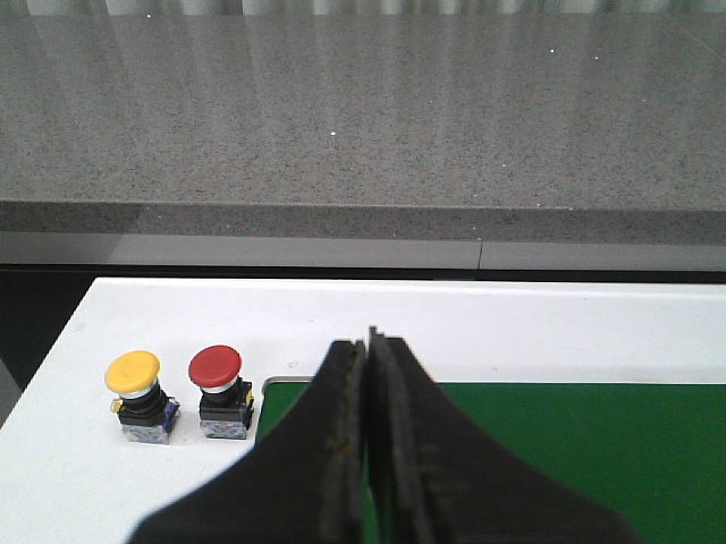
Operator: Would a 62 mm slot accommodate the red button at (216, 365) widthwise? (yes/no)
Robot: yes
Operator: will need to grip the yellow mushroom-head push button at (148, 413), how wide is it
Robot: 38 mm
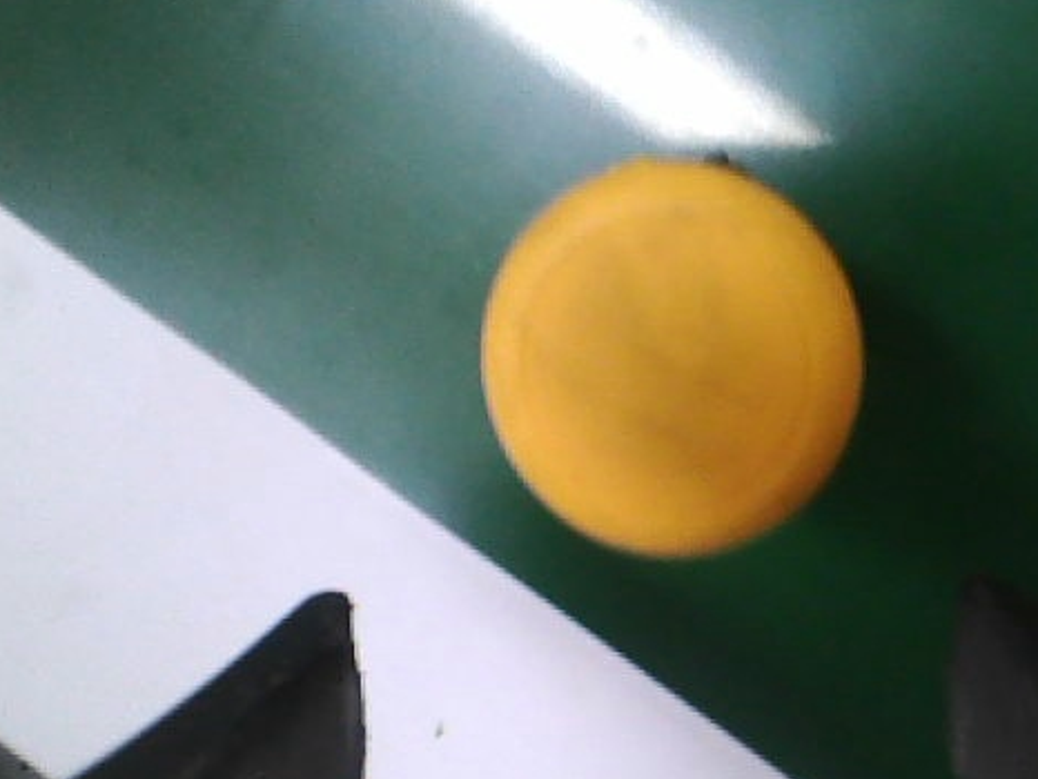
Operator: Would a 100 mm slot accommodate the yellow button at (673, 363) widthwise? (yes/no)
Robot: yes
